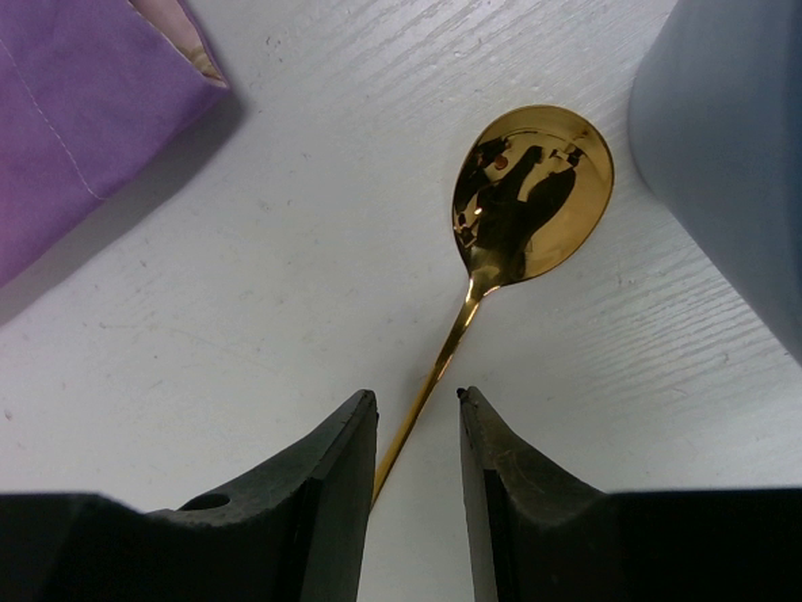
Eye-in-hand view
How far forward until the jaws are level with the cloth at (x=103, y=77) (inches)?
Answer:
about 2.6 in
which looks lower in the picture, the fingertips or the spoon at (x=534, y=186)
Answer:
the fingertips
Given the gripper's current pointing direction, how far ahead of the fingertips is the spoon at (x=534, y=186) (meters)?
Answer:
about 0.048 m
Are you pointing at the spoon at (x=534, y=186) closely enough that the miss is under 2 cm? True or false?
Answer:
false
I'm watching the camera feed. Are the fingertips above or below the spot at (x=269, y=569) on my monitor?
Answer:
above
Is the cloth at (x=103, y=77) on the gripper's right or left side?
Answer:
left
